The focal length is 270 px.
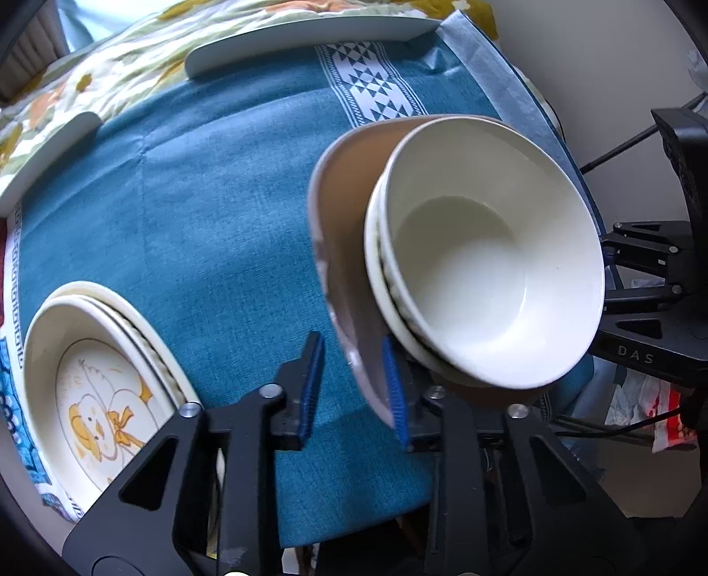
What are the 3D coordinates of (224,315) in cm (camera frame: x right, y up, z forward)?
(-7.6, -2.6, 14.5)

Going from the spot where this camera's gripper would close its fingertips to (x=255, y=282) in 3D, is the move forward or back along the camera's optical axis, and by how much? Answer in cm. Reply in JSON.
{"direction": "forward", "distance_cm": 2.1}

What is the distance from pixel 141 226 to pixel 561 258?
0.869 feet

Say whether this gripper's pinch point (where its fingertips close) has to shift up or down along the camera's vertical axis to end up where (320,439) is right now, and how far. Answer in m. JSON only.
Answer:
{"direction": "down", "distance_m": 0.062}

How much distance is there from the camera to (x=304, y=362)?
9.5 cm

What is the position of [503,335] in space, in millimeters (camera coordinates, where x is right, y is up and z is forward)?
(76, -33, 123)

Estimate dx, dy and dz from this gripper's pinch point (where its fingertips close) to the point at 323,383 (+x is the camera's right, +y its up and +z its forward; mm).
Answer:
(-17, -28, 14)

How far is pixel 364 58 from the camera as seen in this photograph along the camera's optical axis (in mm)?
201

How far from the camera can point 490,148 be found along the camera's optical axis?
11.6 centimetres

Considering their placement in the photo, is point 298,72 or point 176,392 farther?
point 298,72

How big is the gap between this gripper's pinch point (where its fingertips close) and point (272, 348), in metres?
0.049

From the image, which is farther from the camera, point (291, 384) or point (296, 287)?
point (296, 287)

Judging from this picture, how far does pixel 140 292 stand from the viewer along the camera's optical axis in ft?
0.452

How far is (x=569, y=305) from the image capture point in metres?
0.104

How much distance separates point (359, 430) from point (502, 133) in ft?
0.591

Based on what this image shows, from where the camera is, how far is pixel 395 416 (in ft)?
0.261

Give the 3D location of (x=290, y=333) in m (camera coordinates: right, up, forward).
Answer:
(-0.036, -0.035, 0.148)

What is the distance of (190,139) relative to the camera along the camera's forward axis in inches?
6.45

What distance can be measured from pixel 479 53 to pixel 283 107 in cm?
18.7

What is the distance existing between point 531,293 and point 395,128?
112 mm

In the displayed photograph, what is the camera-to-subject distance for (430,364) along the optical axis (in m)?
0.088

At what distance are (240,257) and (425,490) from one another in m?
0.193

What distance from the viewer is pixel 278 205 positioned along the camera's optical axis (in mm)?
163

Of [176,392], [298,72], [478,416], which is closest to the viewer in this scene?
[478,416]

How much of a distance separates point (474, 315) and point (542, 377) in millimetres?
49

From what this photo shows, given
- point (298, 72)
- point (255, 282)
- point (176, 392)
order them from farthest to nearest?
point (298, 72), point (255, 282), point (176, 392)

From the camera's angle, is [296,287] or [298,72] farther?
[298,72]
